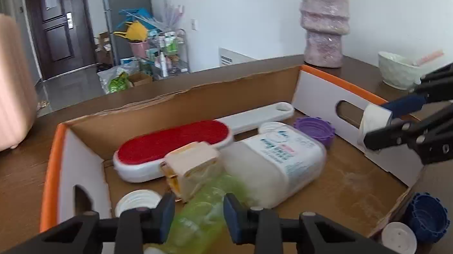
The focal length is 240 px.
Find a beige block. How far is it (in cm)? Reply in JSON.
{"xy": [193, 169], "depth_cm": 19.6}
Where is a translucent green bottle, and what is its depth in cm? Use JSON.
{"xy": [201, 224], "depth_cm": 14.4}
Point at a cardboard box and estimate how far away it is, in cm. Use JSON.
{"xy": [188, 105], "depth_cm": 27.4}
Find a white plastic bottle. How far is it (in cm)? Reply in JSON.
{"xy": [278, 163], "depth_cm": 18.2}
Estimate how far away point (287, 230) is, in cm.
8.9
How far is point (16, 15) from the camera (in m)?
2.612
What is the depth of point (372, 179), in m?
0.205
